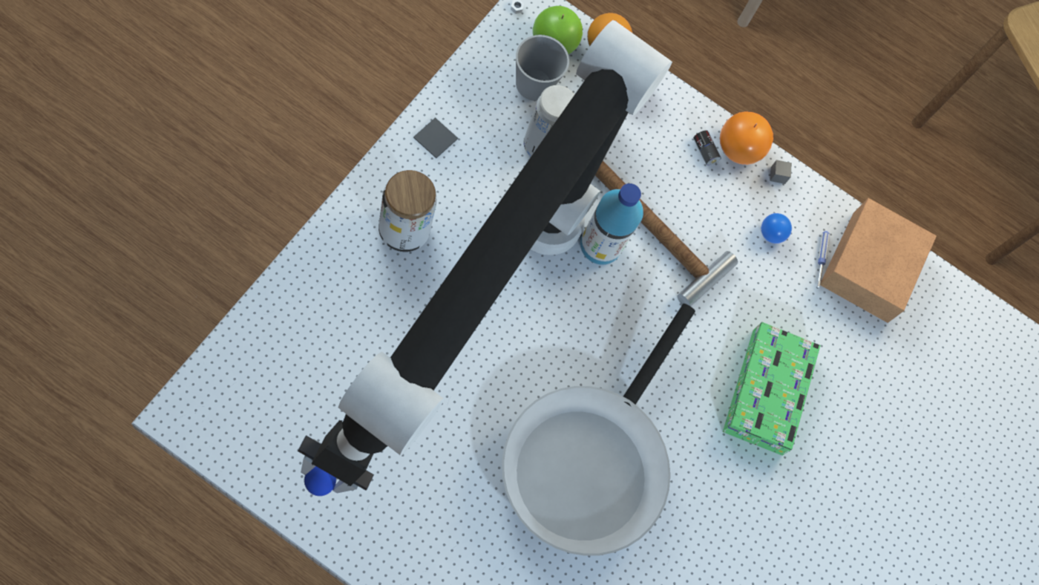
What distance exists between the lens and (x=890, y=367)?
6.192 ft

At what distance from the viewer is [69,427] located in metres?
2.441

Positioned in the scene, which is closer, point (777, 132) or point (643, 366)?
point (643, 366)

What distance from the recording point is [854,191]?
9.581 feet

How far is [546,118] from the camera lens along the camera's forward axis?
1.794 metres

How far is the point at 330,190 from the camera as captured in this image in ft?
8.883

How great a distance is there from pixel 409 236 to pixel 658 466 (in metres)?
0.485

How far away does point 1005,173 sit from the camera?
300.7 cm

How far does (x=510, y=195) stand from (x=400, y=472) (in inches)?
19.48

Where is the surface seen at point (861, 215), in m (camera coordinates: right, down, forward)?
(0.532, -0.119, 1.905)

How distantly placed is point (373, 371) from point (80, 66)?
1.714m

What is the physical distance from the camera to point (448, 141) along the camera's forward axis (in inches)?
74.72

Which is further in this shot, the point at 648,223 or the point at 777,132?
the point at 777,132

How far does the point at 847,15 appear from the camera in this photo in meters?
3.097

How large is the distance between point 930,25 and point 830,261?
4.808 ft

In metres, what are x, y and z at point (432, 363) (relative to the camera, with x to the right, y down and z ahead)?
(-0.096, 0.078, 1.346)

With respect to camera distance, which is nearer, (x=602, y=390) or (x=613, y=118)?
(x=613, y=118)
